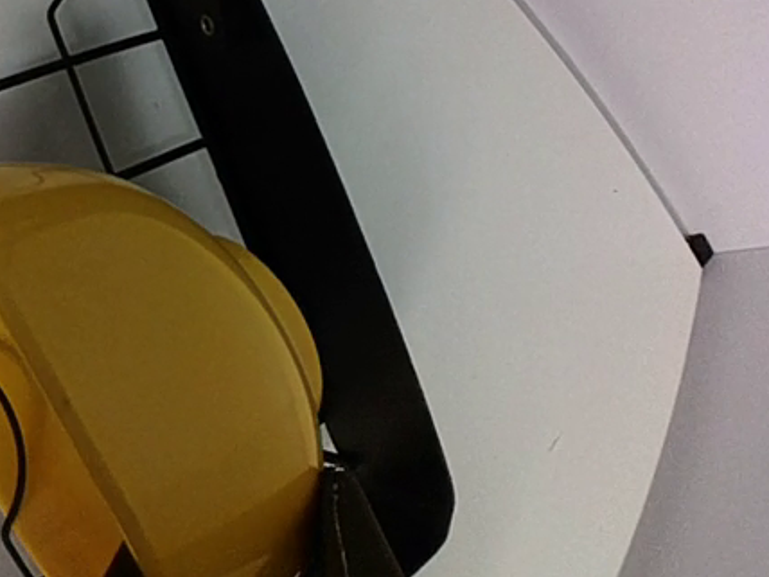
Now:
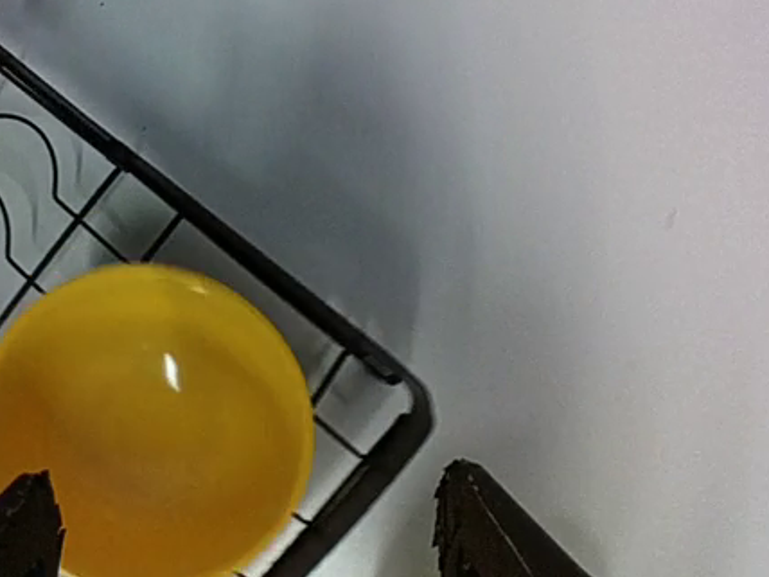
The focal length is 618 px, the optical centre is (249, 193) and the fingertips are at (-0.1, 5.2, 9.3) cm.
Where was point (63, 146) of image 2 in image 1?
out of view
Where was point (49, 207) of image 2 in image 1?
[8, 20]
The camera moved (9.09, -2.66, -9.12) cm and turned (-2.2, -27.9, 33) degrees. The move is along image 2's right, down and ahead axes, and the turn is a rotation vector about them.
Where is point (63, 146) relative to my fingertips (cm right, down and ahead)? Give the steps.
Same point in image 1: out of view, so can't triangulate
Estimated depth ~ 27.9 cm
Right of the camera ~ -8.7 cm
Down from the camera ~ -2.2 cm
Offset = (right, down, depth) - fingertips = (-8.7, -2.2, 27.9) - (-0.1, 5.2, 9.3) = (-8.6, -7.4, 18.6) cm
Would the fingertips close on that exact spot? no
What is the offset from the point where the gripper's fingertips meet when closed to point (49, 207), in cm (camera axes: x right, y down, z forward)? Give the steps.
Same point in image 1: (8, 20)
Lens distortion: large, but it has little effect on this depth
Without the rotation = (8, 20) rotated by (2.2, 27.9, -33) degrees = (248, 78)
Parallax in x = 248 - 49 = 199 px
Pixels from centre = 248 - 249 = -1 px
Depth = (focal length * move right - pixels from centre * move ahead) / parallax = (618 * 9.09 - (-1) * (-9.12)) / 199 = (5617.62 - 9.12) / 199 = 5608.5 / 199 = 28.2 cm
Right of the camera ~ -9.5 cm
Down from the camera ~ 0.6 cm
Offset = (right, down, depth) - fingertips = (-9.5, 0.6, 28.2) - (-0.1, 5.2, 9.3) = (-9.4, -4.6, 18.9) cm
Would the fingertips close on that exact spot? no
